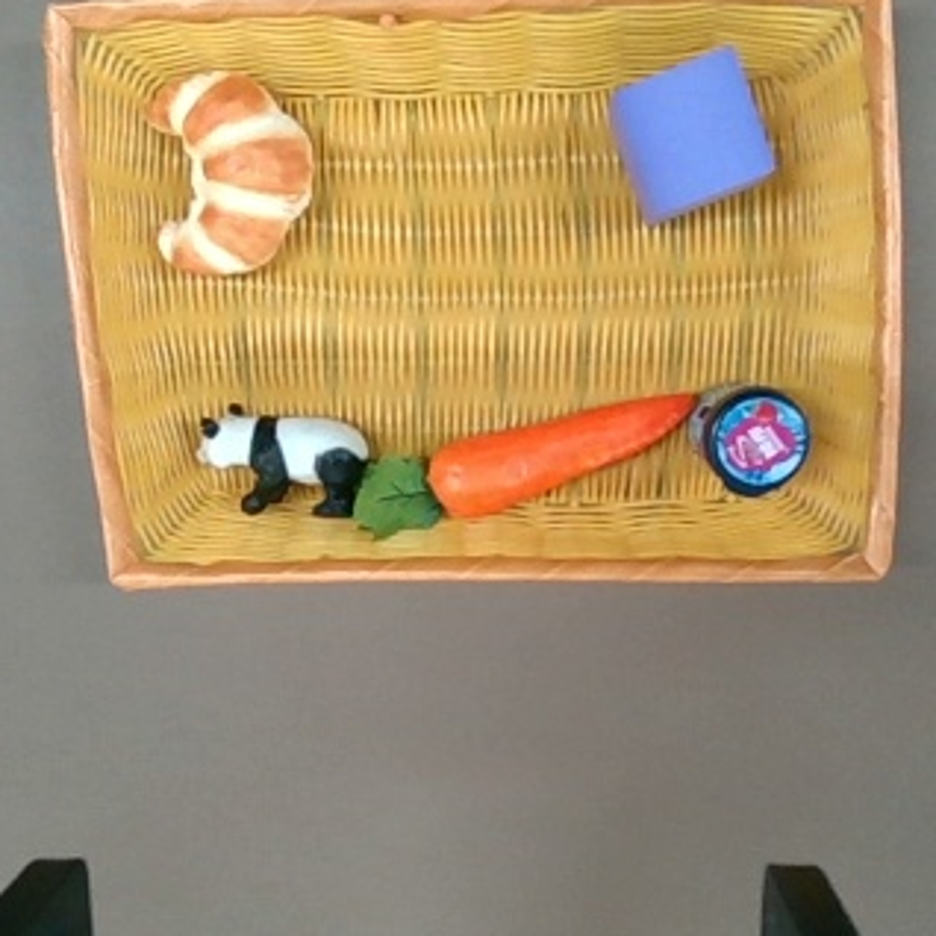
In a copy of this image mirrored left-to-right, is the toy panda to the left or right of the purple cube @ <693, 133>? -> right
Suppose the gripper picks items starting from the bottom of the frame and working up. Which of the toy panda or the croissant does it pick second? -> the croissant
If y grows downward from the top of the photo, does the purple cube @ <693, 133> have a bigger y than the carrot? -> no
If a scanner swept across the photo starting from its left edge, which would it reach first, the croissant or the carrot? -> the croissant
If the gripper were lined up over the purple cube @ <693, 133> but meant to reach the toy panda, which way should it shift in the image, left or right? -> left
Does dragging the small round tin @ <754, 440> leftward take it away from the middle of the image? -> no
